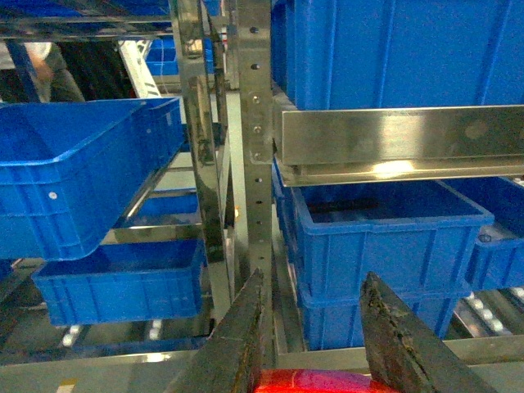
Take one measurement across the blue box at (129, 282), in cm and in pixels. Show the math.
Real size: about 40.2 cm
Endpoints: (39, 289), (199, 278)
Size in pixels = sqrt((199 - 39)^2 + (289 - 278)^2) = 160 px
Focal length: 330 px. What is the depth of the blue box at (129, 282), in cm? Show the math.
Depth = focal length * real size / size in pixels = 330 * 40.2 / 160 = 82.9 cm
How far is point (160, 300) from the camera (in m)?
0.908
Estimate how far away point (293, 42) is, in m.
0.467
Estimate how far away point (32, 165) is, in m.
0.420
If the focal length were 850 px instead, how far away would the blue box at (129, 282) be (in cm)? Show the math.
Depth = focal length * real size / size in pixels = 850 * 40.2 / 160 = 213.6 cm
